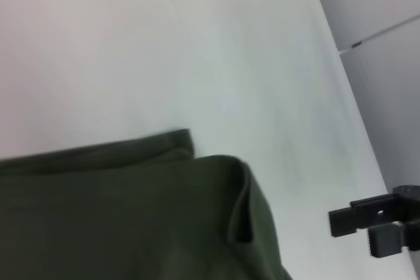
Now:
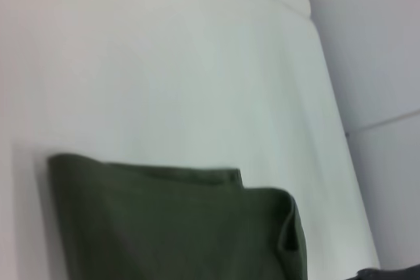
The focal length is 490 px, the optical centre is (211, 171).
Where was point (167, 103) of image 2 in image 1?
[66, 63]
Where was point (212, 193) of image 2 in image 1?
[143, 173]
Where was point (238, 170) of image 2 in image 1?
[186, 131]
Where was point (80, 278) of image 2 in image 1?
out of view
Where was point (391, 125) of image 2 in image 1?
[391, 35]
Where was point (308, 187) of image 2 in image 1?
[290, 129]
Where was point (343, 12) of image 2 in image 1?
out of view
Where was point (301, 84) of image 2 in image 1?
[273, 1]
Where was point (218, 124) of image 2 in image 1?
[153, 76]
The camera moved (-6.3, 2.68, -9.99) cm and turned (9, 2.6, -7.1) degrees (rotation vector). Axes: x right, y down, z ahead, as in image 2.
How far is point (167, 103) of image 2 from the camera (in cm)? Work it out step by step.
Same point in image 1: (66, 63)
Lens distortion: small
Corrected for the turn = (66, 63) rotated by (-9, -2.6, 7.1) degrees = (55, 122)
Disparity in x = 55 - 167 = -112 px
Pixels from centre = 55 - 211 = -156 px
Depth = (focal length · move right - pixels from centre · move ahead) / disparity = (490 · (-6.3) - (-156) · (-9.99)) / (-112) = (-3087 - 1558.44) / (-112) = -4645.44 / (-112) = 41.5 cm
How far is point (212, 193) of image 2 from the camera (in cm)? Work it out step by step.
Same point in image 1: (143, 173)
Lens distortion: small
Corrected for the turn = (143, 173) rotated by (-9, -2.6, 7.1) degrees = (115, 241)
Disparity in x = 115 - 212 = -97 px
Pixels from centre = 115 - 211 = -96 px
Depth = (focal length · move right - pixels from centre · move ahead) / disparity = (490 · (-6.3) - (-96) · (-9.99)) / (-97) = (-3087 - 959.04) / (-97) = -4046.04 / (-97) = 41.7 cm
